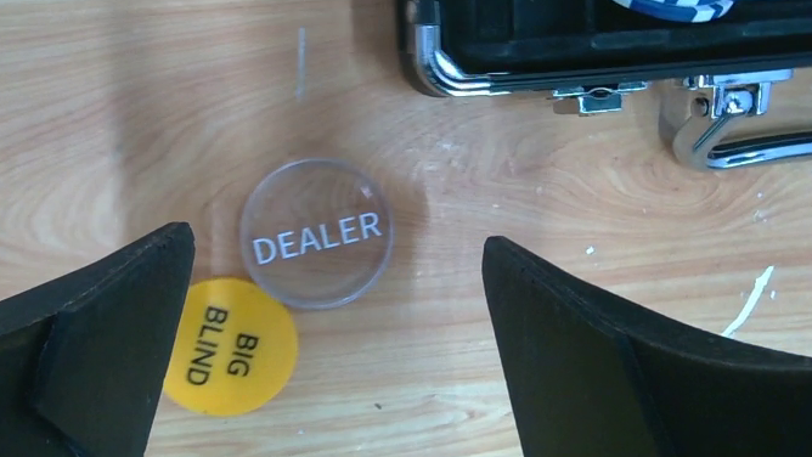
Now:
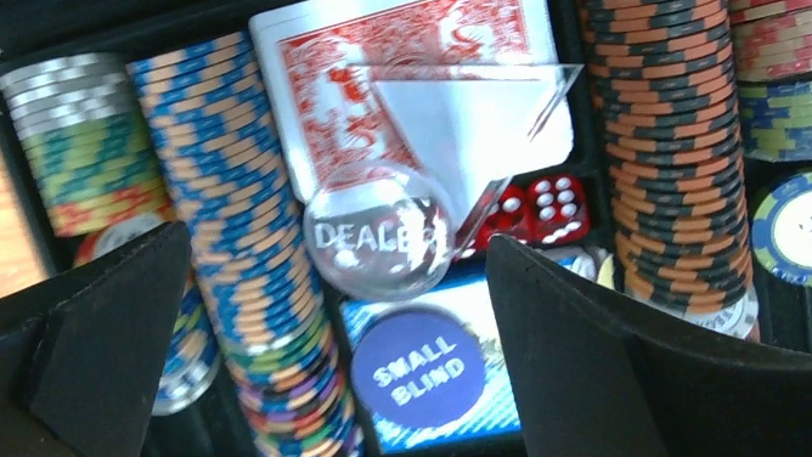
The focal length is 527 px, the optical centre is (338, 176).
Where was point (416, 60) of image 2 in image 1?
out of view
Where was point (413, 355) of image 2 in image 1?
out of view
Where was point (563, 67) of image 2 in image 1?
out of view
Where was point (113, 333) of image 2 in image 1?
on the gripper
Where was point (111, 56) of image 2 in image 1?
out of view
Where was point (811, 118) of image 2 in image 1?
out of view
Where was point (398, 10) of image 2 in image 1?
out of view
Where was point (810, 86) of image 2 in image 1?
out of view
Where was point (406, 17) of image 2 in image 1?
out of view
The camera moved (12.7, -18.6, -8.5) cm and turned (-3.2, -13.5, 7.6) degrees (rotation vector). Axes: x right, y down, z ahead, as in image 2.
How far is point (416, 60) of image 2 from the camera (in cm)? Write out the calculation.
In image 1: out of view, so can't triangulate
Depth by eye ≈ 16.8 cm
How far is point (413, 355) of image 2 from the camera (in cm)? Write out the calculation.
In image 1: out of view, so can't triangulate
Depth by eye ≈ 18.7 cm
